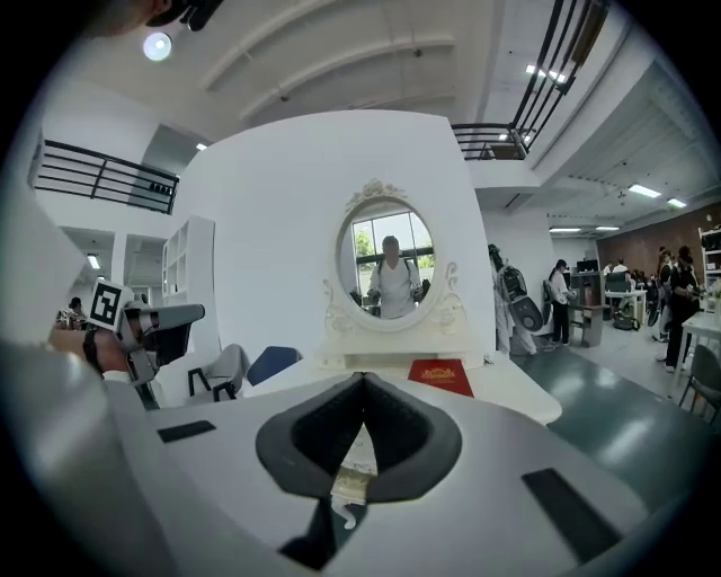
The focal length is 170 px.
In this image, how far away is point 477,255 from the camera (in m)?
0.648

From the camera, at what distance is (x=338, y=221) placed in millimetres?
826

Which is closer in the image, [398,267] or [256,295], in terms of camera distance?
[398,267]

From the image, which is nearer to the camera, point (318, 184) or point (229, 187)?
point (318, 184)

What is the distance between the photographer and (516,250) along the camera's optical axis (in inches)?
116.12

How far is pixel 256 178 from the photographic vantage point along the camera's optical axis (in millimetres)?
1045

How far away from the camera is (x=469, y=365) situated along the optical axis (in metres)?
0.532

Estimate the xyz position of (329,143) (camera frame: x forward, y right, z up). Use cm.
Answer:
(85.5, -21.2, 90.3)

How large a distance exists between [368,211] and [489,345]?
2.756 feet

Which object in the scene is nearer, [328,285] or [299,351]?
[328,285]

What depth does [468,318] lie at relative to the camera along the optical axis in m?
0.652

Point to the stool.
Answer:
(352, 481)

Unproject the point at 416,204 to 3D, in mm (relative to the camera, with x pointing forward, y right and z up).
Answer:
(711, 241, 386)

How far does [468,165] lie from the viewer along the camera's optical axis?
191.2cm

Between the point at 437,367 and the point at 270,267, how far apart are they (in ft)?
3.380

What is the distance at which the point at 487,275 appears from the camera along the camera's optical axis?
63.8 cm

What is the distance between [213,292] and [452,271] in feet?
5.895

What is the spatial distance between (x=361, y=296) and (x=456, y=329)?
0.454 m
